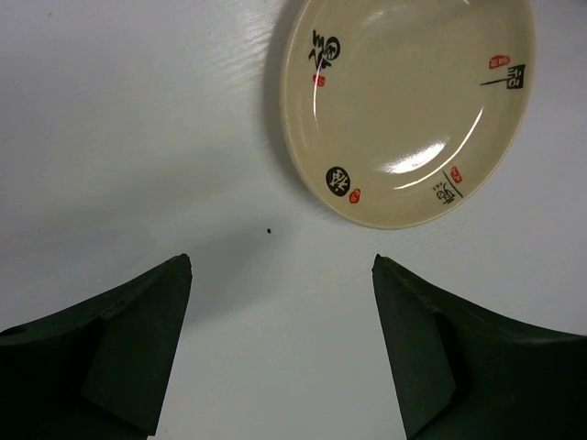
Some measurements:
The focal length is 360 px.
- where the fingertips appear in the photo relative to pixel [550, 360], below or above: above
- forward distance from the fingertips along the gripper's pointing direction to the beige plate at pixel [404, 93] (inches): 4.0
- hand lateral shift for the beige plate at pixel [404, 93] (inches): 2.7 to the right
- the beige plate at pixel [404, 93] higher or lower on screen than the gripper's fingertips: higher
